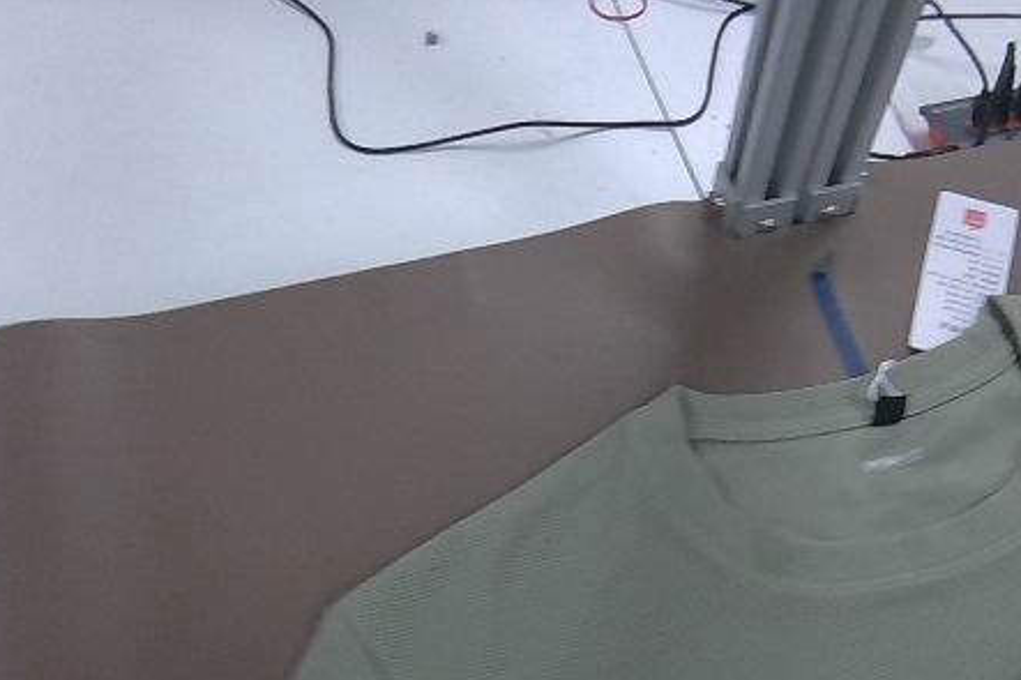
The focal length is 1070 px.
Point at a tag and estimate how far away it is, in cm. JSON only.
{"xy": [973, 231], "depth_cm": 53.5}
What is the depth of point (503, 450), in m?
0.452
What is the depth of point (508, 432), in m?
0.457
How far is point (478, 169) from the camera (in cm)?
67.3
